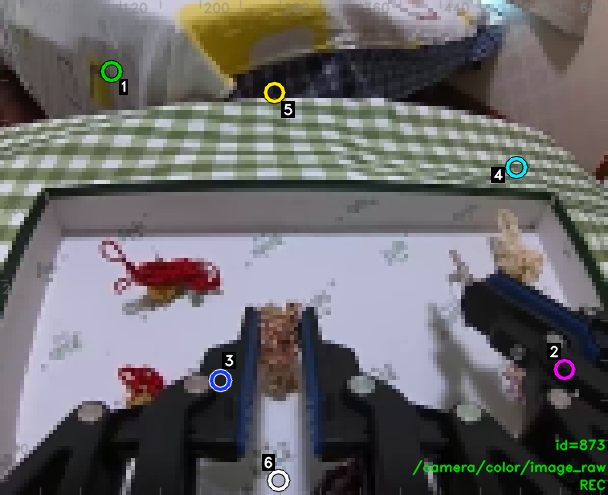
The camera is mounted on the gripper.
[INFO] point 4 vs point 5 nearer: point 4
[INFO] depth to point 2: 7.1 cm
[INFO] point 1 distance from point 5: 23.5 cm
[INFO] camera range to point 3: 8.4 cm
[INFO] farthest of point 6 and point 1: point 1
